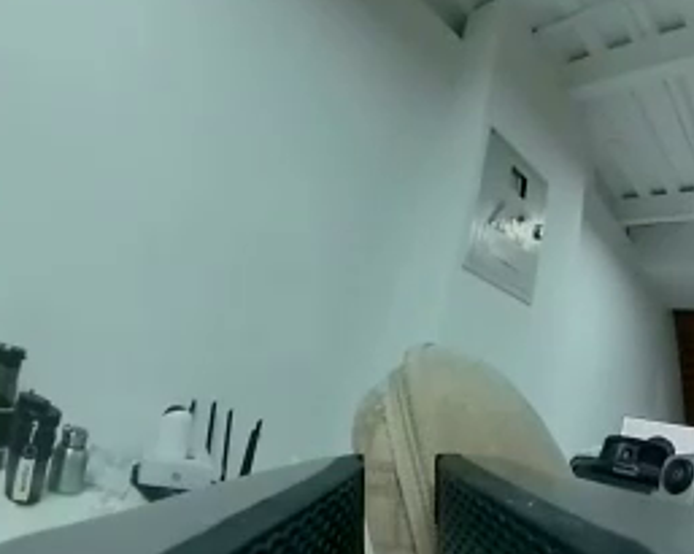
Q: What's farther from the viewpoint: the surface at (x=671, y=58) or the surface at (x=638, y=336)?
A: surface at (x=638, y=336)
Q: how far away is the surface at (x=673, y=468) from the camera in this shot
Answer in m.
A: 0.15
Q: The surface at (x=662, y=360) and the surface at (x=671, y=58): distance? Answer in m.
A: 3.77
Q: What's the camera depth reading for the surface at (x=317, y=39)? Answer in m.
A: 1.29
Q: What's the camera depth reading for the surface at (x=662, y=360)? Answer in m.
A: 3.85
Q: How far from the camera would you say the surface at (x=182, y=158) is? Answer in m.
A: 1.06
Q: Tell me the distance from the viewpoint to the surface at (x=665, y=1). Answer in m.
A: 1.31
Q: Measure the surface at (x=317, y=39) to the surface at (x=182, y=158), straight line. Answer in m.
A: 0.64
